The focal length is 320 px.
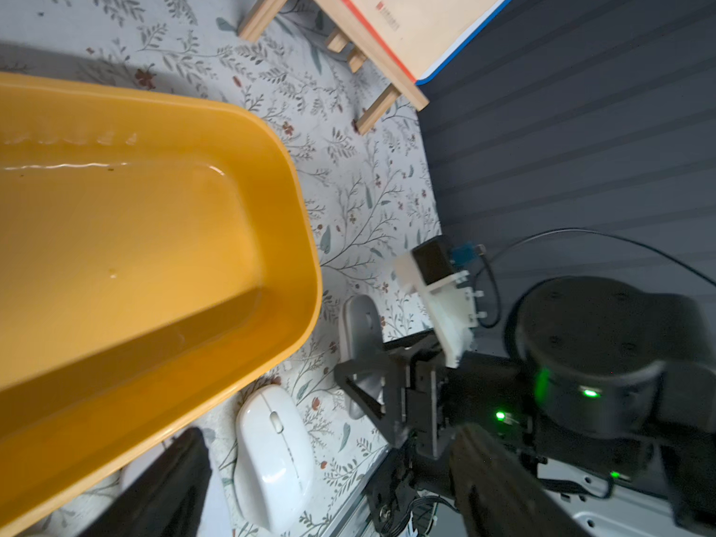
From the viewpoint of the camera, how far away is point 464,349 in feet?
0.837

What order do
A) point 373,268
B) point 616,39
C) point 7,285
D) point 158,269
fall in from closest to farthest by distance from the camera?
point 7,285 → point 158,269 → point 373,268 → point 616,39

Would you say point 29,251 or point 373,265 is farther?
point 373,265

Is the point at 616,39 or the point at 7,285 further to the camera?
the point at 616,39

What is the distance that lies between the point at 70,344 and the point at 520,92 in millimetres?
642

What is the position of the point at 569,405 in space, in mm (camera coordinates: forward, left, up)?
(174, -106, -65)

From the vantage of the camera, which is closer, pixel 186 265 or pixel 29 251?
pixel 29 251

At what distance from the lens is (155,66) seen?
0.221 m

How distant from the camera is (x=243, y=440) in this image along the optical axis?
0.748 ft

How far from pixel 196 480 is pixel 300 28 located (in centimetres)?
41.5

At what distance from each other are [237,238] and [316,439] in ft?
0.647

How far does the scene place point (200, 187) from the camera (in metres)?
0.235

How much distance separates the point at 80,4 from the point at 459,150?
56.1 cm

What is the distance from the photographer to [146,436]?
0.142 metres

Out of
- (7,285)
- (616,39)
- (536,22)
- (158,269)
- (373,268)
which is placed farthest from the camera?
(536,22)

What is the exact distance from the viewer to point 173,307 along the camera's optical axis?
0.211 metres

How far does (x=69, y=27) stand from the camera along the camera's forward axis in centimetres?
18.0

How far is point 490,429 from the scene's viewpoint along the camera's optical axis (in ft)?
0.757

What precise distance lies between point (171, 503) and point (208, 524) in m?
0.201

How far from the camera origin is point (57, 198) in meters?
0.164

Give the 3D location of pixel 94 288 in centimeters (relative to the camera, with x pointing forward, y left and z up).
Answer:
(17.5, 15.9, -1.2)

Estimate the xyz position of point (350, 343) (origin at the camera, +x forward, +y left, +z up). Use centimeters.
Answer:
(28.2, 0.8, -6.2)

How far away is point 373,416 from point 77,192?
24.7 centimetres
